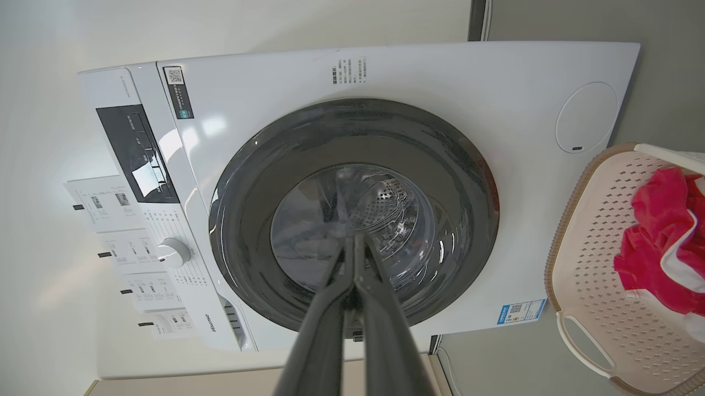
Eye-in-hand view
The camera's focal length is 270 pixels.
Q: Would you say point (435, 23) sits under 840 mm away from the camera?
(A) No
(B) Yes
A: B
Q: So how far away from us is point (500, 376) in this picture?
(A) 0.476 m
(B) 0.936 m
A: B
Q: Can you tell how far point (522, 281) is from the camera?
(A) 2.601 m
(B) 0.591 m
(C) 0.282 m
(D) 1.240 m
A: B
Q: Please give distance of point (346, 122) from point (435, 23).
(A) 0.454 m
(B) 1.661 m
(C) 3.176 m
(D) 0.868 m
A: A
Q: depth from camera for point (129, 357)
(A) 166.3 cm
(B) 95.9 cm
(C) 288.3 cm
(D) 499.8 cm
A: B
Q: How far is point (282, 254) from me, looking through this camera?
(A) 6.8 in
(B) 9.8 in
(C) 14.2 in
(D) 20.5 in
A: D
